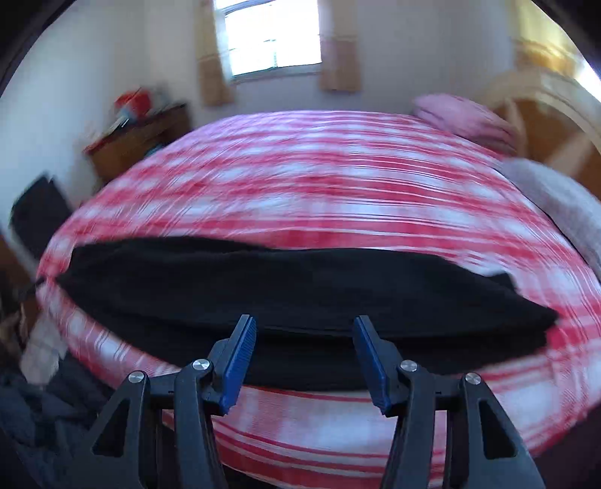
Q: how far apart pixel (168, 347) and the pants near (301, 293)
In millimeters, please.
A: 162
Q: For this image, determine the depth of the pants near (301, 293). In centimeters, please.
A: 22.6
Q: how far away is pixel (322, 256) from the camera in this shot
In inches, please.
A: 9.9
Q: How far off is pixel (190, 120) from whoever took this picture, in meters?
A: 2.096
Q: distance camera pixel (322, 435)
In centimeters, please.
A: 13.0
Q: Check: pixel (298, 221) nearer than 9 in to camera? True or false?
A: false
